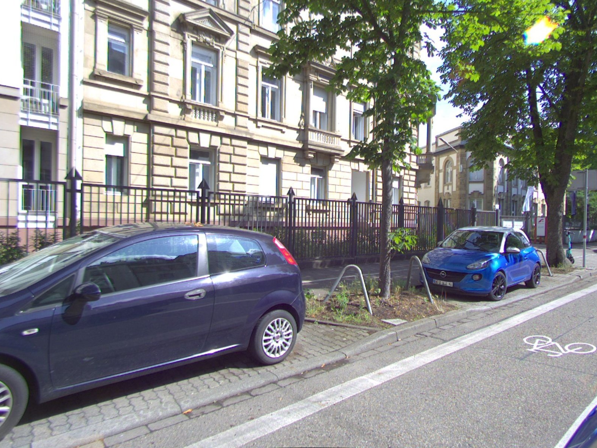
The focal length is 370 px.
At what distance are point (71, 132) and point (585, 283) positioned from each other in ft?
51.5

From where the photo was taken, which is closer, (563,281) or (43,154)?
(563,281)

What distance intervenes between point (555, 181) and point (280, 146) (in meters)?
10.9

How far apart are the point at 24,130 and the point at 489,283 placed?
13889 millimetres

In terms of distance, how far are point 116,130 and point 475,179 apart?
2869cm

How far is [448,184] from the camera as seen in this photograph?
112ft

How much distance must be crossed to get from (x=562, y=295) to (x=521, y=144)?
27.5 feet

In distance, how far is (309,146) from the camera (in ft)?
58.0

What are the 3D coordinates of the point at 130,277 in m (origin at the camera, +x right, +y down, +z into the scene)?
(-1.93, 0.59, 4.36)

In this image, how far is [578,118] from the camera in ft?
37.8

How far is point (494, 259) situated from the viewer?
7.46 m

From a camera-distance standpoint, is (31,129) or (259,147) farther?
(259,147)

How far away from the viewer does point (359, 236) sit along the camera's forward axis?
39.6 ft

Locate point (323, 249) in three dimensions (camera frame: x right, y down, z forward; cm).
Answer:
(75, 74, 1104)

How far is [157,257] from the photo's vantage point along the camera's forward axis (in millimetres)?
4647

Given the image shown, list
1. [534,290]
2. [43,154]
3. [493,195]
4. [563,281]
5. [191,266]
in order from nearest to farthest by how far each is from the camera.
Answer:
[191,266], [534,290], [563,281], [43,154], [493,195]

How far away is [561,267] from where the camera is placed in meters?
11.5

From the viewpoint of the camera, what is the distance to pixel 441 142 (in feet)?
115

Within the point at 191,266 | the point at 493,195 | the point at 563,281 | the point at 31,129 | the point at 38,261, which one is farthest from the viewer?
the point at 493,195

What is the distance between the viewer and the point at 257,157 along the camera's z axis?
16.4 meters

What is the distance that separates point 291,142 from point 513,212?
2576 centimetres

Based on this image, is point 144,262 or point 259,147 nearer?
point 144,262

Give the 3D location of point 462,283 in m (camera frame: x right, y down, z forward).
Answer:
(3.36, 1.16, 7.43)
